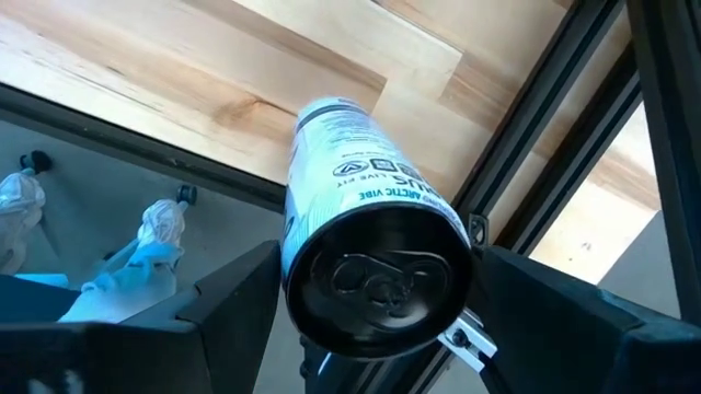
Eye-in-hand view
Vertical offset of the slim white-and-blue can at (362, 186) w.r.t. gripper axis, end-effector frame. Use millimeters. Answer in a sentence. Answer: To bring the jaws onto the slim white-and-blue can at (362, 186) vertically in the wrist view, the gripper should travel 25 mm up.
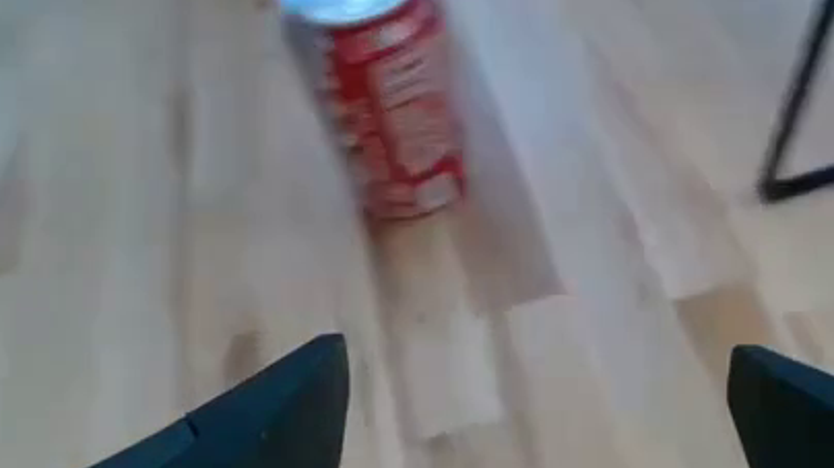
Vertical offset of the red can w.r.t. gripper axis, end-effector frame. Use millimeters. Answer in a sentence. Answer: To bring the jaws onto the red can vertically in the wrist view, the gripper should travel 28 mm up.
